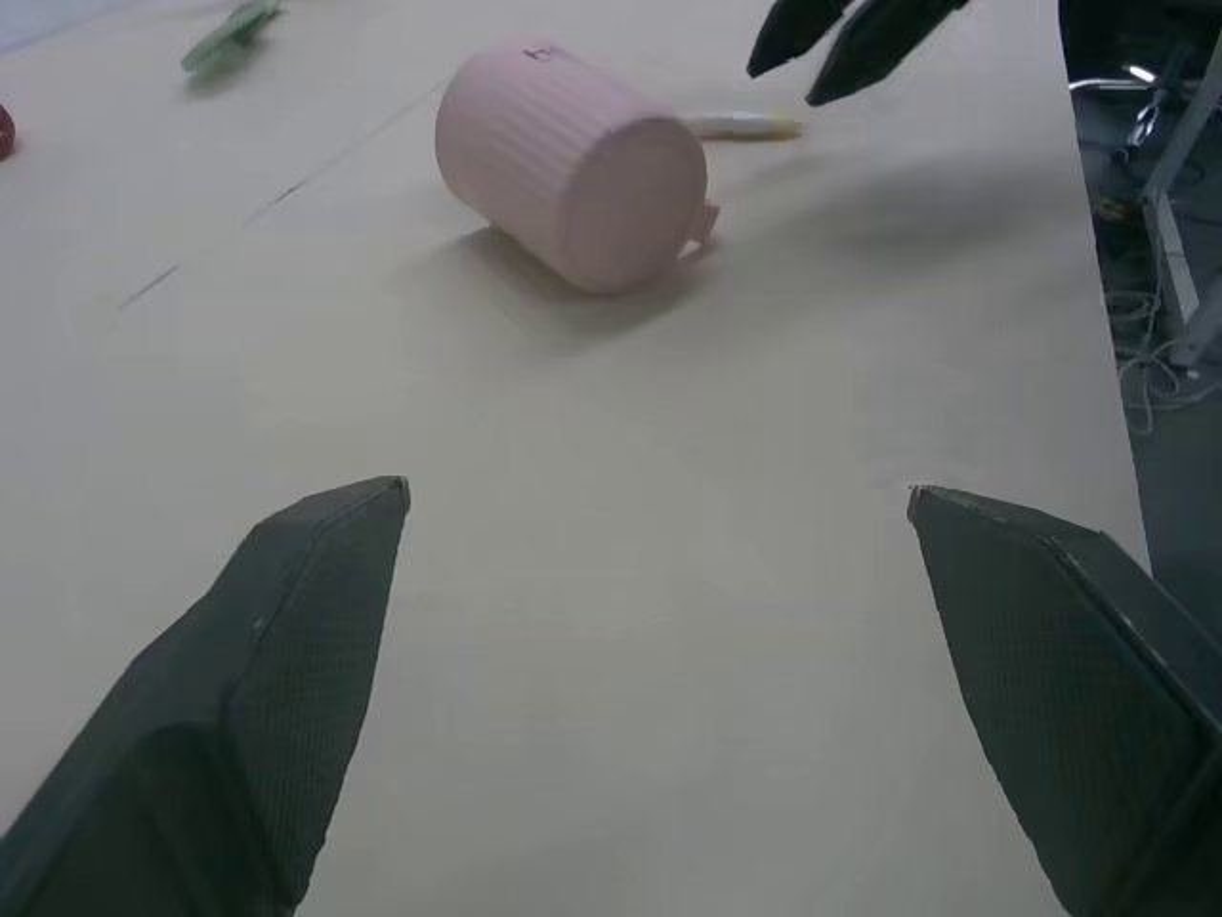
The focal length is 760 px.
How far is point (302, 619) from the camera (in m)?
0.068
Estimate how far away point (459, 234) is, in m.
0.329
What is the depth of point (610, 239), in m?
0.270
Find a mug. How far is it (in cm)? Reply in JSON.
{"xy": [568, 169], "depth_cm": 24.8}
